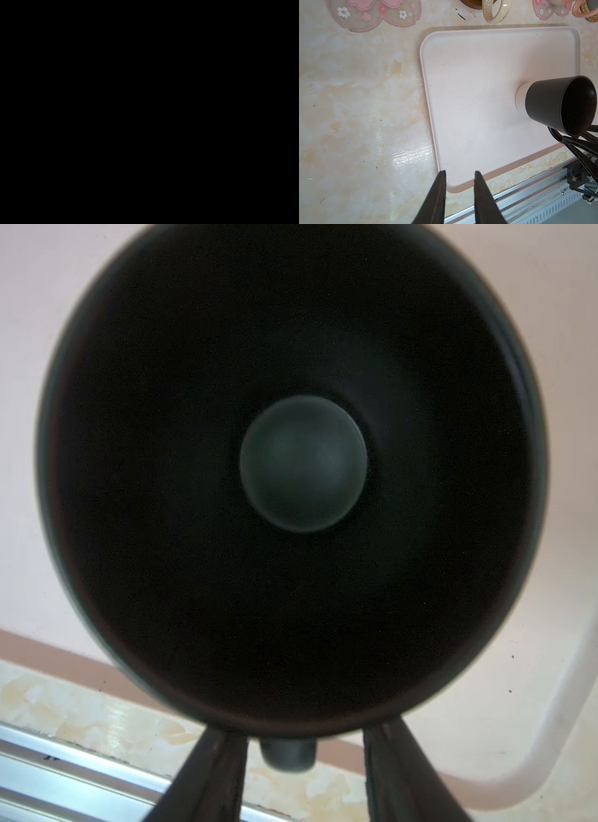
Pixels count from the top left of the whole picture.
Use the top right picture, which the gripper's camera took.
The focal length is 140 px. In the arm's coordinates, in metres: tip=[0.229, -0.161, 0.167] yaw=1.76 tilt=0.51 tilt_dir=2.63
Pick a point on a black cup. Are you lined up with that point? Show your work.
Black cup: pixel (551, 102)
Spot straight below the gripper: (427, 121)
Error right in the image ≈ 0.170 m
Error up in the image ≈ 0.033 m
Image right, in the arm's axes = (cos(yaw), sin(yaw)) = (cos(1.76), sin(1.76)) = (-0.188, 0.982)
Image up, in the arm's axes = (-sin(yaw), cos(yaw)) = (-0.982, -0.188)
Move = error right * image right + error up * image up = 0.170 * (-0.188, 0.982) + 0.033 * (-0.982, -0.188) = (-0.064, 0.161) m
Goal = tip + move = (0.229, -0.161) + (-0.064, 0.161) = (0.165, 0.000) m
Distance to move = sqrt((-0.064)^2 + 0.161^2) = 0.173 m
Lined up (within 0.02 m)? 0.173 >= 0.02, so no
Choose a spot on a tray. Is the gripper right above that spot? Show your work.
Tray: pixel (468, 83)
Spot straight below the gripper: (427, 121)
Error right in the image ≈ 0.076 m
Error up in the image ≈ 0.061 m
Image right, in the arm's axes = (cos(yaw), sin(yaw)) = (cos(1.76), sin(1.76)) = (-0.188, 0.982)
Image up, in the arm's axes = (-sin(yaw), cos(yaw)) = (-0.982, -0.188)
Move = error right * image right + error up * image up = 0.076 * (-0.188, 0.982) + 0.061 * (-0.982, -0.188) = (-0.074, 0.063) m
Goal = tip + move = (0.229, -0.161) + (-0.074, 0.063) = (0.155, -0.098) m
Distance to move = sqrt((-0.074)^2 + 0.063^2) = 0.097 m
Lined up (within 0.02 m)? 0.097 >= 0.02, so no
